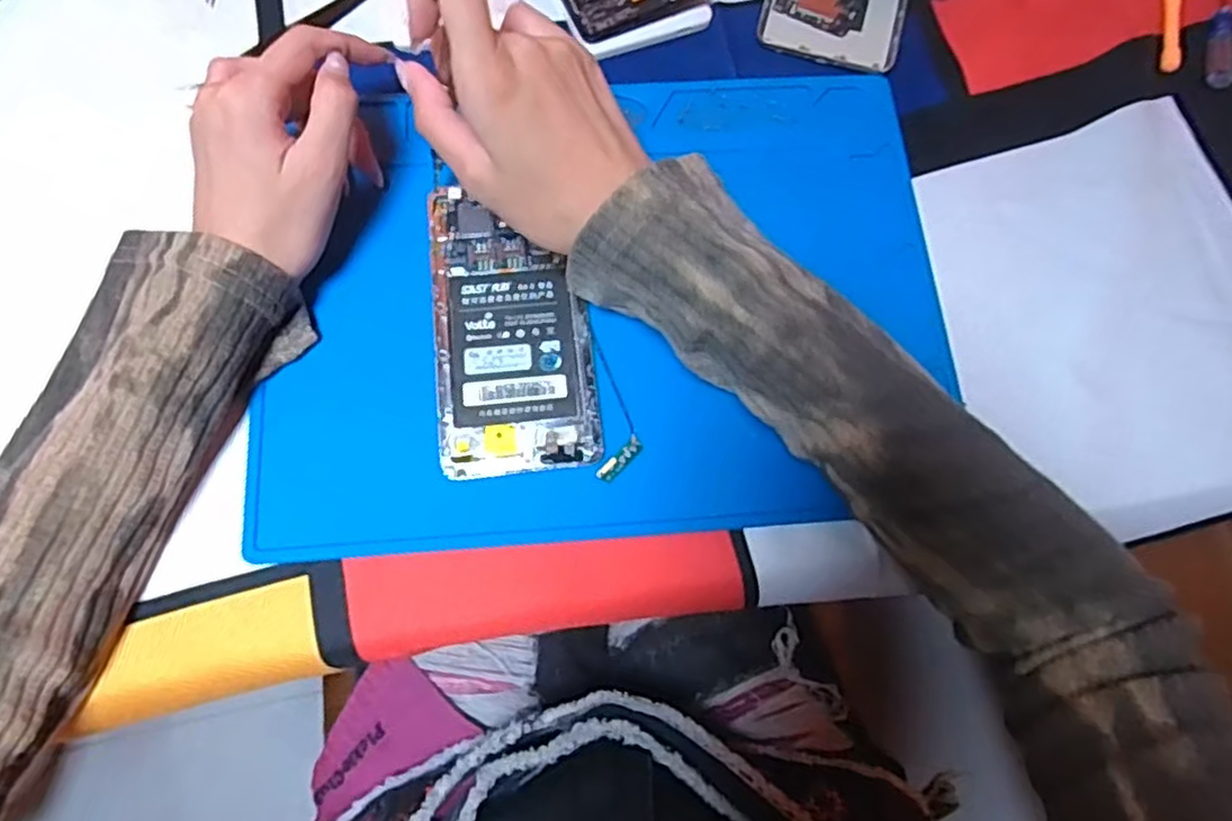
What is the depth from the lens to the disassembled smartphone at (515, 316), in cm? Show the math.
Edges: (457, 185), (476, 479)
Real size across the line of sight ≈ 13.6 cm
Size in the image = √((476 − 457)² + (479 − 185)²) = 295 px
Focal length ≈ 750 px
Distance from the camera = focal length × real size / size in the image = 750 × 13.6 / 295 = 34.6 cm
